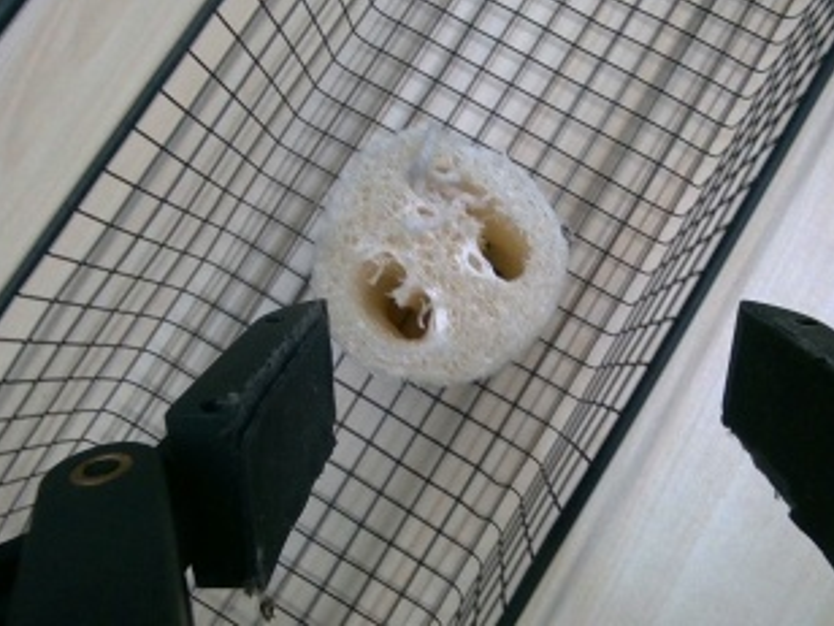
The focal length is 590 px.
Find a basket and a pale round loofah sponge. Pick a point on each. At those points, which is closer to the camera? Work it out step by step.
Basket: pixel (637, 82), depth ≈ 22.7 cm
Pale round loofah sponge: pixel (442, 242), depth ≈ 14.0 cm
Comparison: 14.0 < 22.7
Closer: pale round loofah sponge
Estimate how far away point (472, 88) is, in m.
0.23
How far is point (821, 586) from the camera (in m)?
0.20
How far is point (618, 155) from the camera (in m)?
0.22
